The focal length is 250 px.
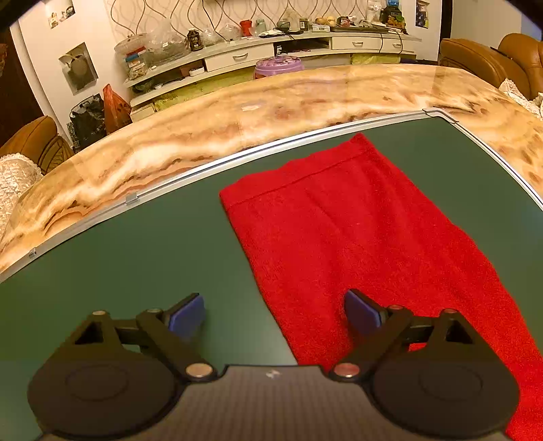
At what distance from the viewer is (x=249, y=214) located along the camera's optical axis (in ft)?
0.717

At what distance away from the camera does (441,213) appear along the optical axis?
0.632 ft

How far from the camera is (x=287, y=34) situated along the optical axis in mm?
1377

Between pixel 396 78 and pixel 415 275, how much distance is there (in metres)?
0.512

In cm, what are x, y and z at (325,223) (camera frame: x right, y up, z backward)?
(4.1, 1.0, -20.3)

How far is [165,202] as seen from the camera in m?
0.246

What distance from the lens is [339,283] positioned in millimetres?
170

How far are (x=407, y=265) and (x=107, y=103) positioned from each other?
6.456 feet

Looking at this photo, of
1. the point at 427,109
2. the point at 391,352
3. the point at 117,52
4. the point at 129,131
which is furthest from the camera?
the point at 117,52

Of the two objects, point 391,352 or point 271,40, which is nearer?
point 391,352

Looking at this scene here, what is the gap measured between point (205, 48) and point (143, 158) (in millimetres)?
1631

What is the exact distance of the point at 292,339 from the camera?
5.99 inches

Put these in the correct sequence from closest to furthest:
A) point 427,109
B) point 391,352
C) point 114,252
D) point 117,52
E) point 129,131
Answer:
1. point 391,352
2. point 114,252
3. point 427,109
4. point 129,131
5. point 117,52

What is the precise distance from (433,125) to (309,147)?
0.208 m

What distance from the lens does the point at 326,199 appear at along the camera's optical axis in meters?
0.218

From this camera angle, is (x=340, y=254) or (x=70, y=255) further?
(x=70, y=255)

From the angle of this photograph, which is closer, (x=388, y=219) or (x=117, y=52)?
(x=388, y=219)

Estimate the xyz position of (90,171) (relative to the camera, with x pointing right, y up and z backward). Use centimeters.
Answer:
(-32.5, 11.2, -35.1)

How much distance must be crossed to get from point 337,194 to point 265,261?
91 millimetres

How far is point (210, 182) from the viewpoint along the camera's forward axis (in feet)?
0.836

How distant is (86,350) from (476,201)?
1.063 feet

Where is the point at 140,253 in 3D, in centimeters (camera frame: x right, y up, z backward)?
(-12.6, -1.7, -21.3)

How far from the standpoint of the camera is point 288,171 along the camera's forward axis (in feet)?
0.812
